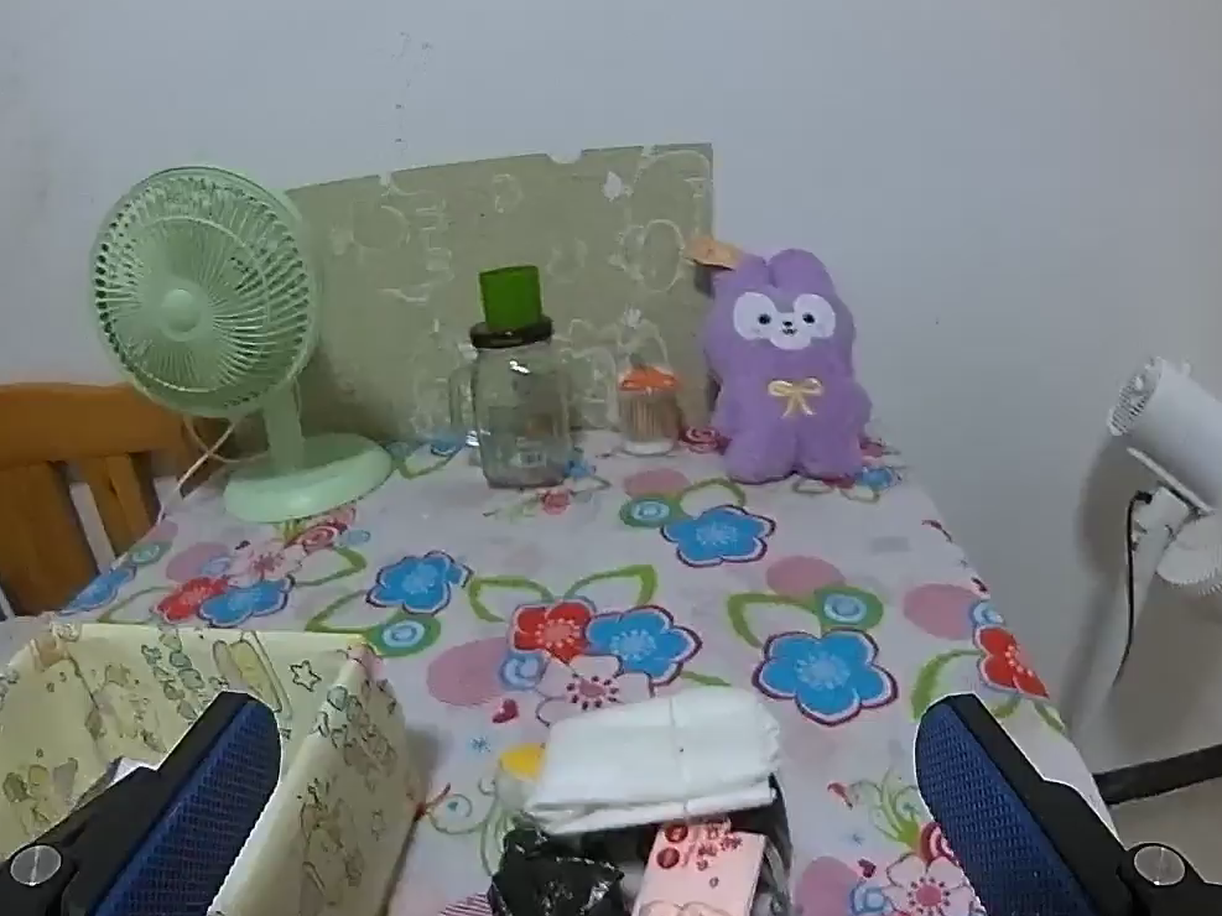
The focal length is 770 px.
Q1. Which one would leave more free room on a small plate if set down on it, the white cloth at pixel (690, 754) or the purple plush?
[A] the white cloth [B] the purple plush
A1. [A] the white cloth

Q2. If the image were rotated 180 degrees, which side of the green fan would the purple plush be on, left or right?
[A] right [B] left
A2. [B] left

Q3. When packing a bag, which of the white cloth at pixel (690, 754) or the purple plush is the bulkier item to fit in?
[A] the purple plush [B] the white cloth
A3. [A] the purple plush

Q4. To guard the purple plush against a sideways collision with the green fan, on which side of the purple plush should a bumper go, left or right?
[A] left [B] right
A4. [A] left

